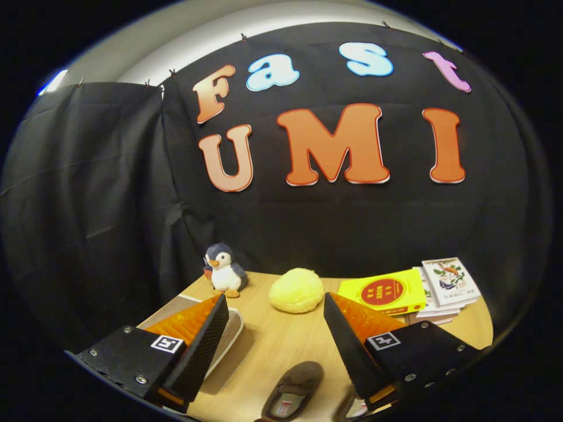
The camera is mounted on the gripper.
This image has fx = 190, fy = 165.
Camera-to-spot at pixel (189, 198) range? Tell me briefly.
The camera is 98.2 centimeters from the spot at pixel (189, 198).
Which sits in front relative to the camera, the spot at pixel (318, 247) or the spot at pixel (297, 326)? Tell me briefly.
Should be the spot at pixel (297, 326).
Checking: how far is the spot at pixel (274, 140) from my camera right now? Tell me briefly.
The spot at pixel (274, 140) sits about 68.8 centimeters away.
